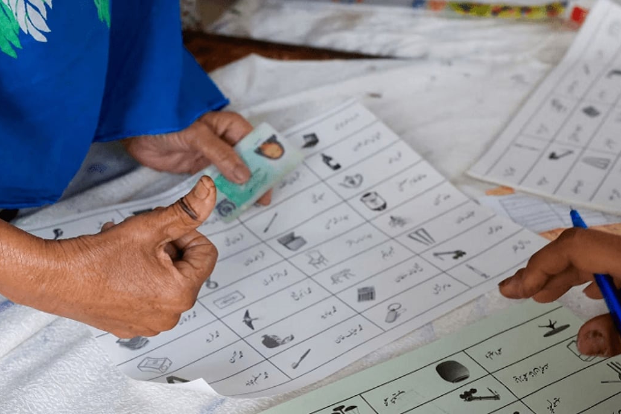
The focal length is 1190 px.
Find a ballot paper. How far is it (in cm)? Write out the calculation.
Pixel: (321, 264)
Endpoints: (104, 347), (480, 206)
Apparent size = sqrt((480 - 104)^2 + (347 - 206)^2) = 402 px
Physical size: about 35.0 cm
Depth = focal length * physical size / apparent size = 1190 * 35.0 / 402 = 103.6 cm
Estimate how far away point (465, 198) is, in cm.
111.2
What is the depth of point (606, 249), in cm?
79.4
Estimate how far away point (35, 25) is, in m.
0.959
